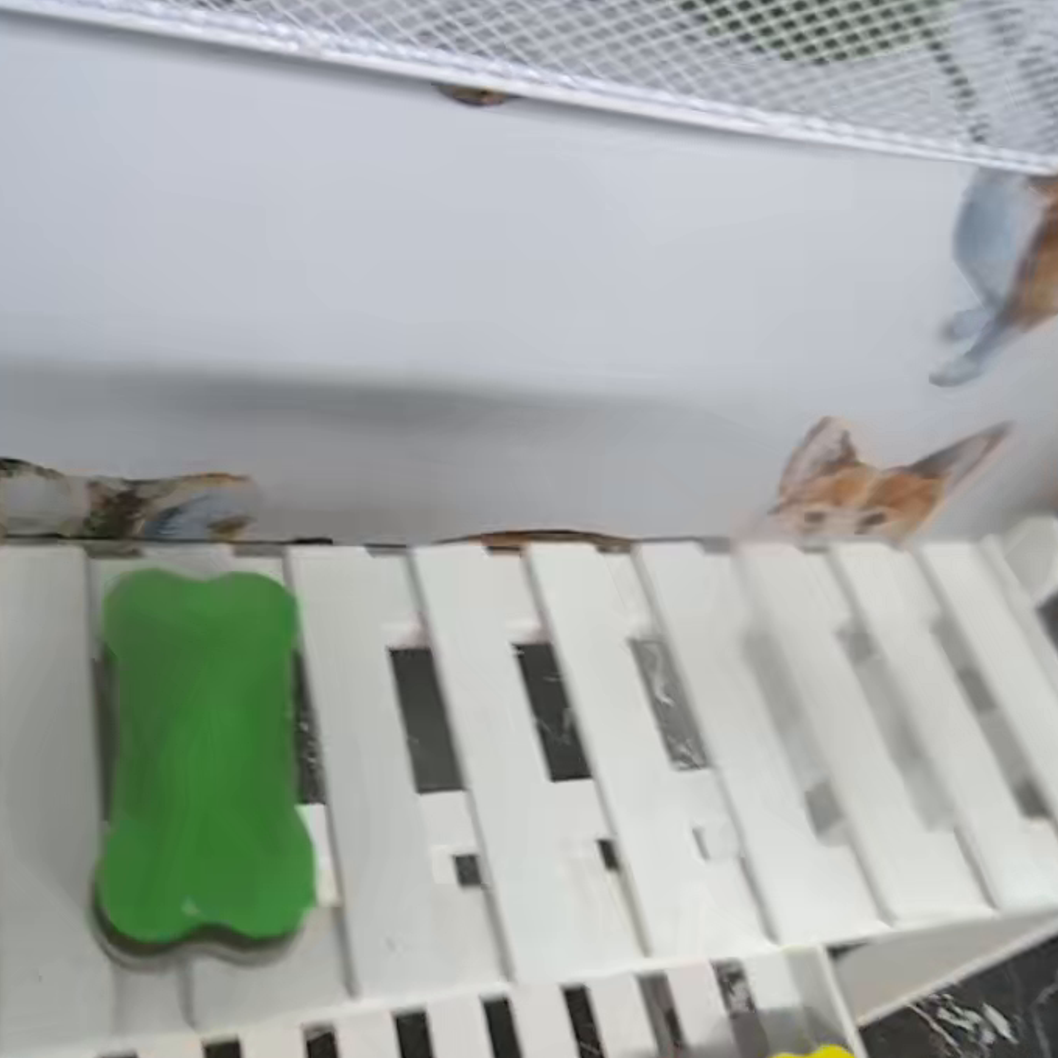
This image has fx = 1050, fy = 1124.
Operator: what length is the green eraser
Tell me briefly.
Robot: Roughly 0.067 m at its longest.
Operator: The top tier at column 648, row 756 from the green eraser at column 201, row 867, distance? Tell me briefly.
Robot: They're about 0.107 m apart.
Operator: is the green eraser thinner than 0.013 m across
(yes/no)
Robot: no
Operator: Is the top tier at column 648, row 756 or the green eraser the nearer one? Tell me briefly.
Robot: Should be the green eraser.
